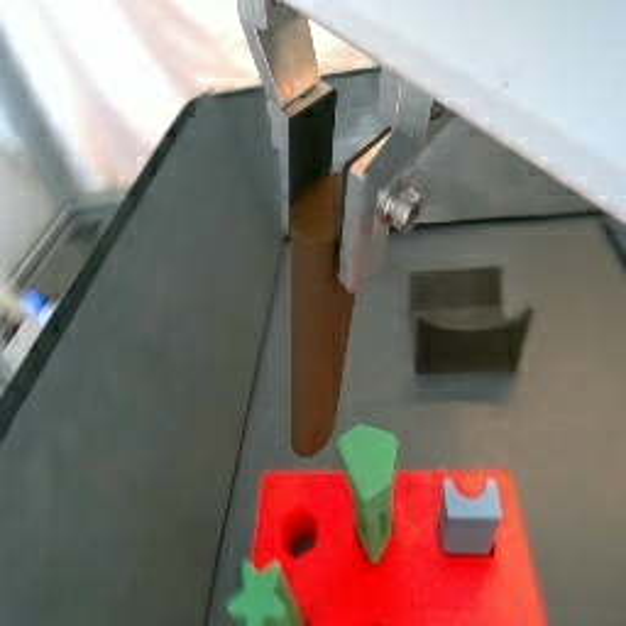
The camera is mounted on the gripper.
Distance of the point at (165, 81) relative to the point at (592, 248)? In cm, please. Leave out the unit.
79.3
Camera-wise, the point at (365, 238) or the point at (182, 262), which is closer?
point at (365, 238)
The point at (118, 394) or the point at (592, 248), which one's closer?
point at (118, 394)
Depth difference? the point at (165, 81) vs. the point at (191, 517). In cm, please. Leave out the unit.
39.4
Range to the point at (37, 30)? In cm, please. Leave out the unit.
74.6
In the actual world, the point at (365, 238) is how far from the point at (37, 30)? In cm, please. Leave out the unit.
92.3
I'd like to know the distance between the point at (182, 262) and the point at (191, 517). In cm, please. Leave out the unit.
23.7
